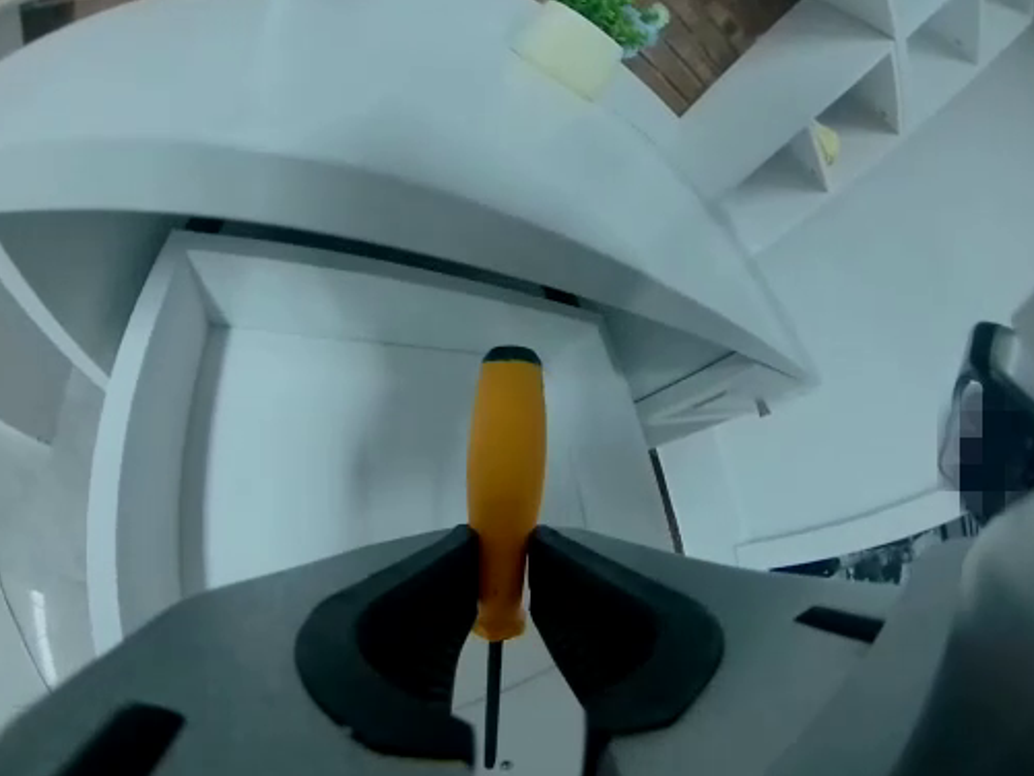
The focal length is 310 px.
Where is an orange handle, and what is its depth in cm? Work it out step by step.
Location: (506, 450)
Endpoints: (469, 491), (541, 497)
Size in pixels = √((541 − 469)² + (497 − 491)²) = 72 px
True size ≈ 2.4 cm
Distance = focal length × true size ÷ size in pixels = 310 × 2.4 ÷ 72 = 10.3 cm
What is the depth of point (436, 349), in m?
0.274
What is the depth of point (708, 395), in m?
0.272
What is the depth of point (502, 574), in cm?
9.5
